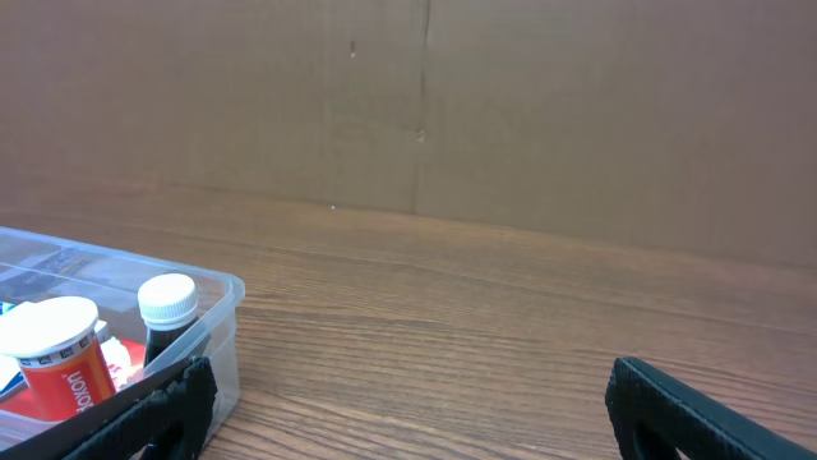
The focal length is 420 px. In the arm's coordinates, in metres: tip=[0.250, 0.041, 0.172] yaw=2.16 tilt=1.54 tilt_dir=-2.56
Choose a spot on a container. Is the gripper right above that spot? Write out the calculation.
Container: pixel (52, 267)
Going straight down, the gripper lands: below the picture
Offset right in the picture ≈ -0.274 m
Offset up in the picture ≈ 0.209 m
Picture right, in the arm's axes = (cos(yaw), sin(yaw)) = (cos(2.16), sin(2.16)) = (-0.556, 0.831)
Picture up, in the arm's axes = (-sin(yaw), cos(yaw)) = (-0.831, -0.556)
Move = offset right · picture right + offset up · picture up = -0.274 · (-0.556, 0.831) + 0.209 · (-0.831, -0.556) = (-0.021, -0.344) m
Target = tip + move = (0.250, 0.041) + (-0.021, -0.344) = (0.229, -0.303) m
Length of the move = √((-0.021)² + (-0.344)²) = 0.345 m
Lined up (within 0.02 m)? 0.345 ≥ 0.02, so no
